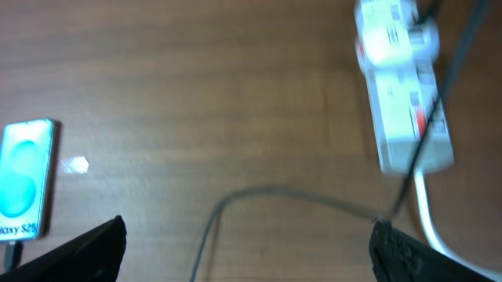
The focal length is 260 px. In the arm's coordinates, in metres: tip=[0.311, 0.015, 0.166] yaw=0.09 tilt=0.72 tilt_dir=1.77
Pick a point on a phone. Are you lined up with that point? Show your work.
Phone: pixel (30, 136)
Spot straight below the gripper: (264, 221)
Offset right in the image: about -0.294 m
Offset up in the image: about 0.098 m
Image right, in the arm's axes = (cos(yaw), sin(yaw)) = (cos(0.09), sin(0.09)) = (0.996, 0.090)
Image up, in the arm's axes = (-sin(yaw), cos(yaw)) = (-0.090, 0.996)
Move = offset right * image right + offset up * image up = -0.294 * (0.996, 0.090) + 0.098 * (-0.090, 0.996) = (-0.302, 0.071) m
Target = tip + move = (0.311, 0.015) + (-0.302, 0.071) = (0.009, 0.086) m
Distance to move = sqrt((-0.302)^2 + 0.071^2) = 0.310 m
Lined up (within 0.02 m)? 0.310 >= 0.02, so no
